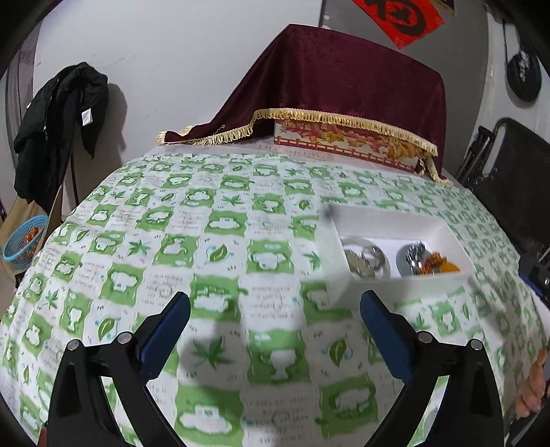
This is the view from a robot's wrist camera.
The depth of the spot at pixel (393,186) is 37 cm.
The spot at pixel (357,80) and the spot at pixel (194,62) differ in depth, and the closer of them is the spot at pixel (357,80).
The spot at pixel (251,60) has a depth from the camera of 51 cm.
The distance from the camera to the spot at pixel (224,395) comes out to 11 cm.
Along the camera's viewing axis, the spot at pixel (433,101) is 33 cm out.
The spot at pixel (376,365) lies at roughly 13 cm from the camera.
